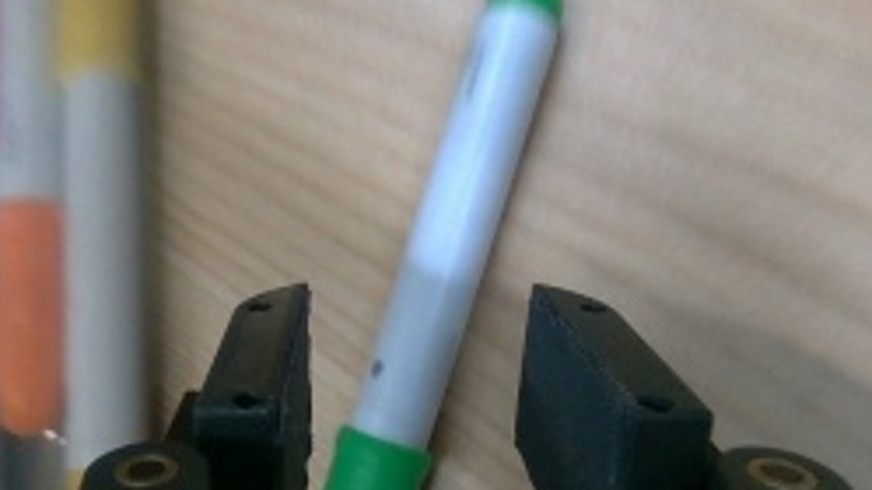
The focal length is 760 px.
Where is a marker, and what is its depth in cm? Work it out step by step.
Position in the image: (383, 460)
Opposite edges: (386, 325), (456, 346)
Size in pixels = √((456 − 386)² + (346 − 325)²) = 73 px
Physical size ≈ 1.3 cm
Depth = focal length × physical size ÷ size in pixels = 760 × 1.3 ÷ 73 = 13.5 cm
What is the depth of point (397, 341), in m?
0.133
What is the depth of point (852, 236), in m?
0.127
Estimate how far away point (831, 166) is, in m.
0.130
